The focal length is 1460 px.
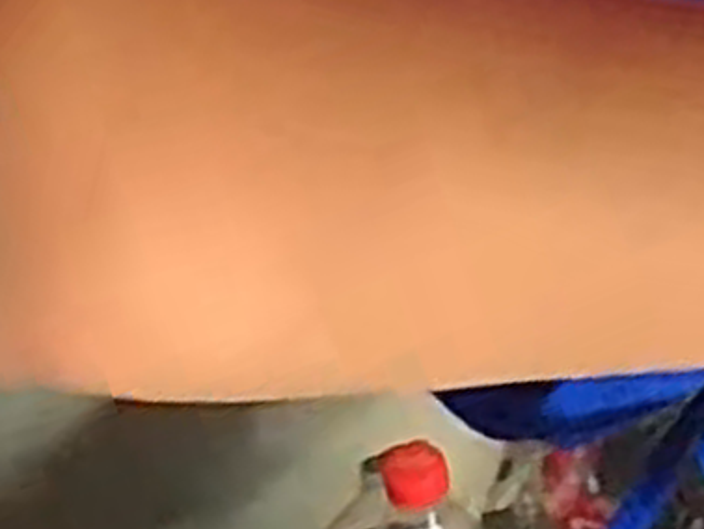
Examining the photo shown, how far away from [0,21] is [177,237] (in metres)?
0.044

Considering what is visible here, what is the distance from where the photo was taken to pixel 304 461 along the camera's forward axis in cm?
64.5

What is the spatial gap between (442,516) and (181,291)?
46.4cm

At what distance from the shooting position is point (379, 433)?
63.7cm

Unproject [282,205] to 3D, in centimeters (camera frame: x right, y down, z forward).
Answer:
(-1.1, -0.9, 23.9)

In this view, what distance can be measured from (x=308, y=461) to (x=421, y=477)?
0.052 meters

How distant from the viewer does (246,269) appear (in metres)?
0.245

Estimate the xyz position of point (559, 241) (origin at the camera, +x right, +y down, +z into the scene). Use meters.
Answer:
(0.034, -0.004, 0.238)

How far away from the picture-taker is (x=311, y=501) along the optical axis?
26.57 inches

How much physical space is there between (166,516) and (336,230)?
45.7 centimetres

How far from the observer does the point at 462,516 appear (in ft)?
2.279

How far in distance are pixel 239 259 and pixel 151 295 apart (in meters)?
0.017

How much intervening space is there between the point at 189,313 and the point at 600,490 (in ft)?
1.337

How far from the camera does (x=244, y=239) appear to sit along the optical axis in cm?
24.1

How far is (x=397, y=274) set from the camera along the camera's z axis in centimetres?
24.6

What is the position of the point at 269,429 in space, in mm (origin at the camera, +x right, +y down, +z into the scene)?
(-36, 71, 624)

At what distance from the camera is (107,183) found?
23.7 centimetres

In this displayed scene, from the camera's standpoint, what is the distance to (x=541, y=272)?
9.56 inches
